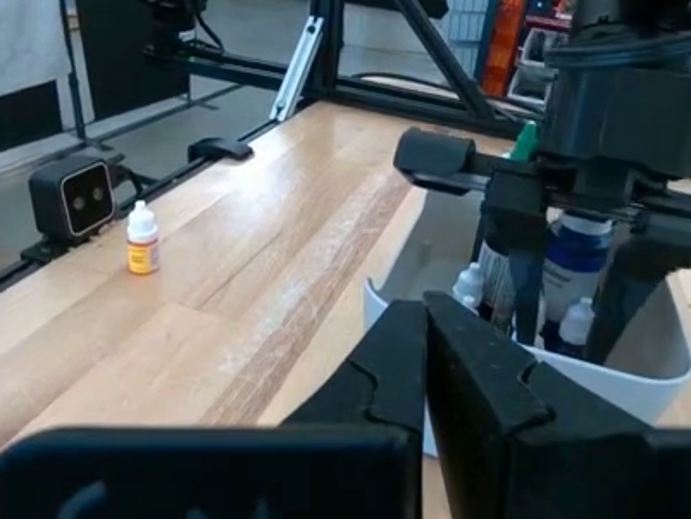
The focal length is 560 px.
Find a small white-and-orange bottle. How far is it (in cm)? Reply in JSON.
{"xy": [142, 219], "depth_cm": 35.0}
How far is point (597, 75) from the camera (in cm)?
19.3
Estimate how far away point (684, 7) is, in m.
0.208
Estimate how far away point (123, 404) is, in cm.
27.0
